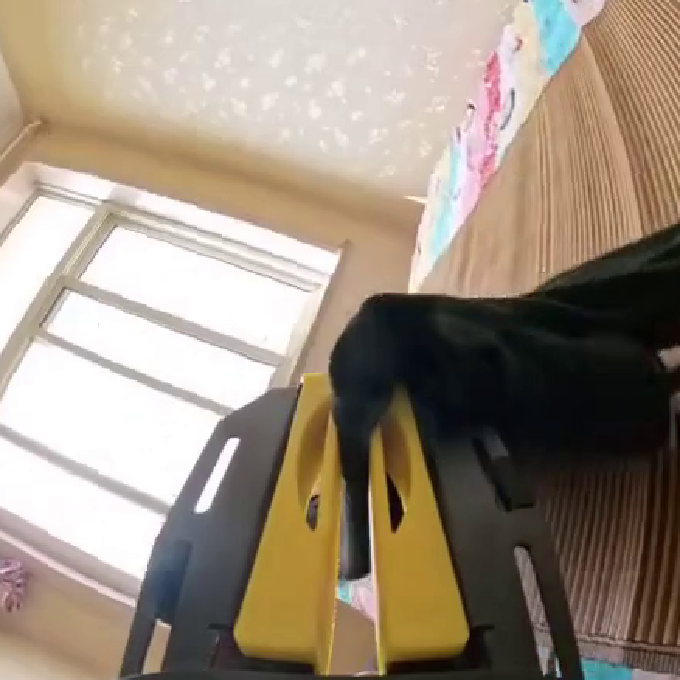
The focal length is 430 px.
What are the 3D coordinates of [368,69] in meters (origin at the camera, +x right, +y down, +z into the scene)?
(0.113, -1.122, 1.634)

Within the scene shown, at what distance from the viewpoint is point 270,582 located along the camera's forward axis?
0.208 feet

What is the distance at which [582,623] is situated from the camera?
0.225 meters

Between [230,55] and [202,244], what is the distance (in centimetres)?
104.1

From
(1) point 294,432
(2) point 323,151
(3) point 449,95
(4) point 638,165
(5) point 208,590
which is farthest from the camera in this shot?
(2) point 323,151

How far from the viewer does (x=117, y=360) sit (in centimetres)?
204.8

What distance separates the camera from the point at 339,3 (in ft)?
4.650

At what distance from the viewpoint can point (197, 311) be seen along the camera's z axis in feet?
7.389

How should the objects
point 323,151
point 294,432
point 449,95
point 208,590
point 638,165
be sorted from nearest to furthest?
point 208,590, point 294,432, point 638,165, point 449,95, point 323,151

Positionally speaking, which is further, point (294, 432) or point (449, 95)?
point (449, 95)

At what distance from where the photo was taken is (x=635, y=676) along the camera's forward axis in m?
0.166

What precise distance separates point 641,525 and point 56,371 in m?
2.432

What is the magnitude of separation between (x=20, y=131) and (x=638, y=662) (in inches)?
141.80

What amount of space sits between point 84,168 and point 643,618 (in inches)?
117.95

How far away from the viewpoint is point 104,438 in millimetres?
1861

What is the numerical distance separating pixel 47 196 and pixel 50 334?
3.701 ft

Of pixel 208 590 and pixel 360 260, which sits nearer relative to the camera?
pixel 208 590

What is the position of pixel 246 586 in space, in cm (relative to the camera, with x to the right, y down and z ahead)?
(-1.6, 4.0, 6.3)

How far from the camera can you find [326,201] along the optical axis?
237.3 centimetres

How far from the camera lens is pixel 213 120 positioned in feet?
6.892

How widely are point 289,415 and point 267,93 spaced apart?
215.9 cm

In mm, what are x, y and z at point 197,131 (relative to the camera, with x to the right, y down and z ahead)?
(-767, -1147, 2190)

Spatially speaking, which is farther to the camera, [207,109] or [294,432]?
[207,109]
